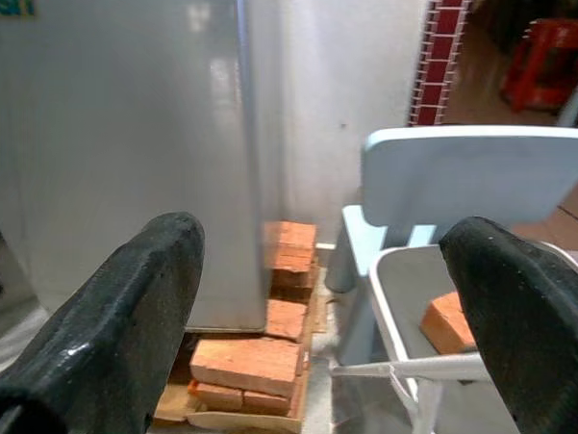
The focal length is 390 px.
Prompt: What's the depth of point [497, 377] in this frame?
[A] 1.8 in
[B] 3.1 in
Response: B

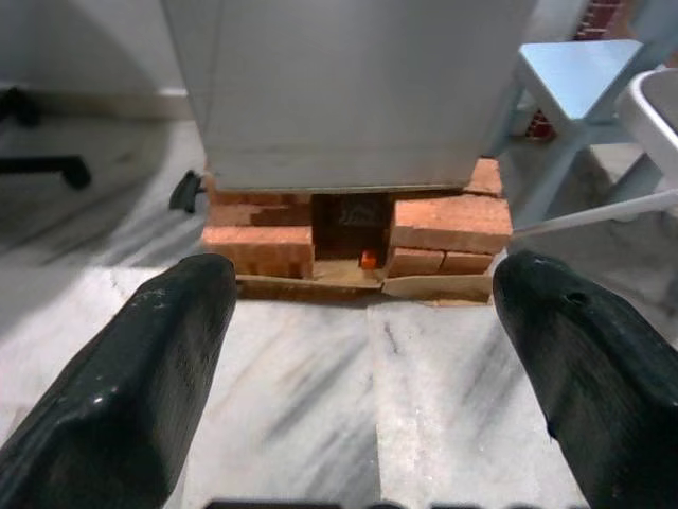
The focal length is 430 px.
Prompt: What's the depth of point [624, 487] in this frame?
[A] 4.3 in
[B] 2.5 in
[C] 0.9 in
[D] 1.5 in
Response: B

